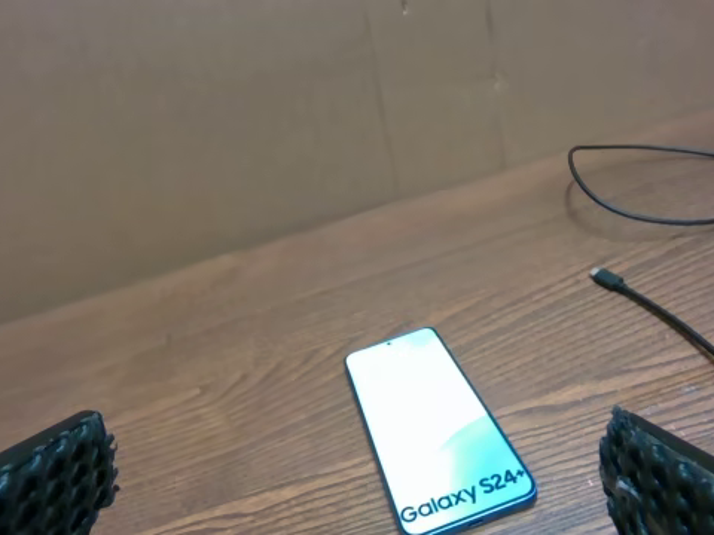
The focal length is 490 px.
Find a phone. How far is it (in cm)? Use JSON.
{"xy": [458, 482], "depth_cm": 26.1}
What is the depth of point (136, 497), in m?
0.319
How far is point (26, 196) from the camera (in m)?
0.578
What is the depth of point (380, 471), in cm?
28.3
